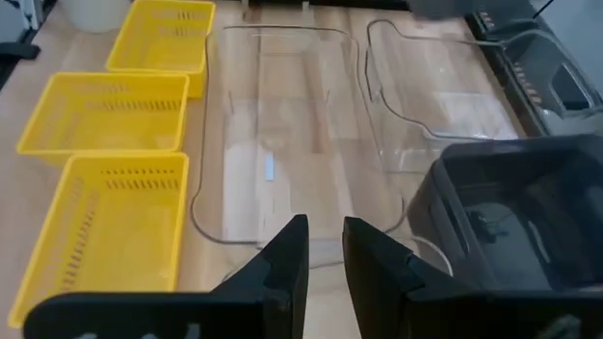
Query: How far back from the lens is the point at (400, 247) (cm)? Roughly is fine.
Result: Close to 8cm.
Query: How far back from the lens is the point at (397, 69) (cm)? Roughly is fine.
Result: Close to 50cm.
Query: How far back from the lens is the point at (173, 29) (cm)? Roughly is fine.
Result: Close to 48cm.
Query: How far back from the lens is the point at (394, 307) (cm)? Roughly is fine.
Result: Close to 6cm.
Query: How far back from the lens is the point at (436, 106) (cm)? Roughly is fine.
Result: Close to 47cm.
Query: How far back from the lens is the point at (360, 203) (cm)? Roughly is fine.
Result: Close to 37cm.
